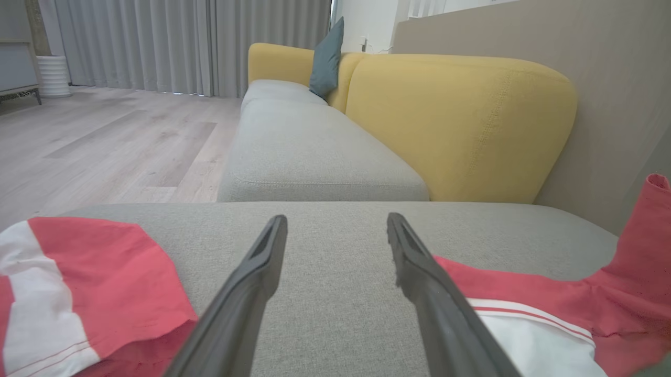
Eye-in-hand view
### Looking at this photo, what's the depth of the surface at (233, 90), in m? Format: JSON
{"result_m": 3.30}

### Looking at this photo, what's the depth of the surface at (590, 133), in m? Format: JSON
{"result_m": 0.65}

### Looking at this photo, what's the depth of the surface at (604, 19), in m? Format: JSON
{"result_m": 0.60}

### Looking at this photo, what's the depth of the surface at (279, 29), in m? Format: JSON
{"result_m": 3.11}

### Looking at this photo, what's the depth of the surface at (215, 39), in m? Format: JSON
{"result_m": 2.99}

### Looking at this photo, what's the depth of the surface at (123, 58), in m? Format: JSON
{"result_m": 2.84}

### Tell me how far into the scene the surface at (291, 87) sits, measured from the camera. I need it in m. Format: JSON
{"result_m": 2.02}

